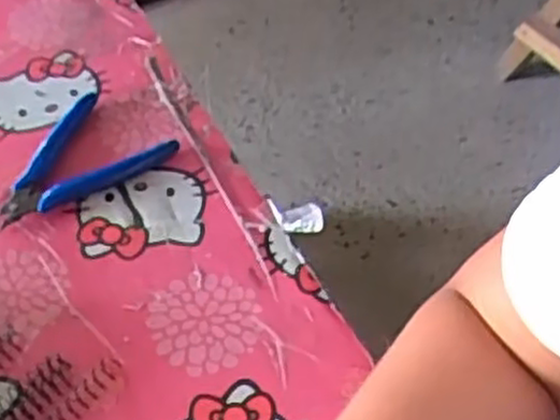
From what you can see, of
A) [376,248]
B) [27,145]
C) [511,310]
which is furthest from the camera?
[376,248]

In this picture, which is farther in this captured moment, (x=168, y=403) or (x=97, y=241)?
(x=97, y=241)

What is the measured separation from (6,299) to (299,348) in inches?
6.80

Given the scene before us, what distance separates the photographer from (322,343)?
444 mm

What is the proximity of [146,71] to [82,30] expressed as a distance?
0.226 feet

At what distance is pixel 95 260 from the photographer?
19.40 inches

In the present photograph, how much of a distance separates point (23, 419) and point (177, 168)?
192 mm

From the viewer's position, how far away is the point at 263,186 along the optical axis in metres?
1.727

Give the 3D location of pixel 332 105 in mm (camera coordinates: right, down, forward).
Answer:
(119, -235, 1845)

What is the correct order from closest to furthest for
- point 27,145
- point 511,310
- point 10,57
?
point 511,310, point 27,145, point 10,57

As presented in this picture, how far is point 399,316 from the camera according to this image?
1.529 meters

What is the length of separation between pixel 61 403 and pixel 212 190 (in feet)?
0.544

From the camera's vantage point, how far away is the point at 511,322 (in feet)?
1.182

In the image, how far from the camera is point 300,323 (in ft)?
1.491

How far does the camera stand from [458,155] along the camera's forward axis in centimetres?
172.6

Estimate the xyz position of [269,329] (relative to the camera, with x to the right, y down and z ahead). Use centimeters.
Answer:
(-0.6, 6.6, 45.4)

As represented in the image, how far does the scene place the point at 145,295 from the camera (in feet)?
1.543

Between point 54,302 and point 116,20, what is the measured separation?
26.3 centimetres

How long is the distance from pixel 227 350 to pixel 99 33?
11.92 inches

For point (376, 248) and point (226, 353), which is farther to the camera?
point (376, 248)

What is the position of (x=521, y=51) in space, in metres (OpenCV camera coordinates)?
(0.535, -0.352, 1.799)

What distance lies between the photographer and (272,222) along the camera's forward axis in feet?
1.643

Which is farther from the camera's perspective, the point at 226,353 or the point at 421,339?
the point at 226,353
